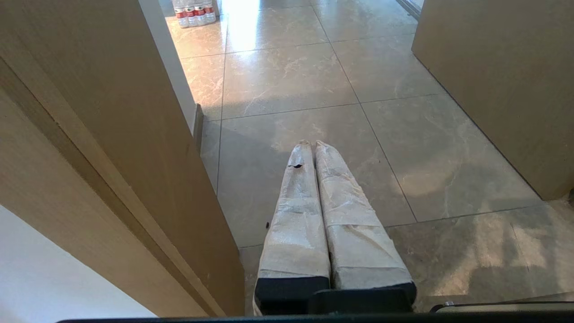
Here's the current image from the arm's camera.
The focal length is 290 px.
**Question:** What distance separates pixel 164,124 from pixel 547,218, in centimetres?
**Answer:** Around 105.9 cm, point to point.

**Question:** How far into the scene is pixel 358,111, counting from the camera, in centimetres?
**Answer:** The depth is 123.8 cm.

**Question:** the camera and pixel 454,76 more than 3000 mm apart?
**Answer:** no

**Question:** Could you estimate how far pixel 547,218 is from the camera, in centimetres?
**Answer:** 84.9 cm or so.

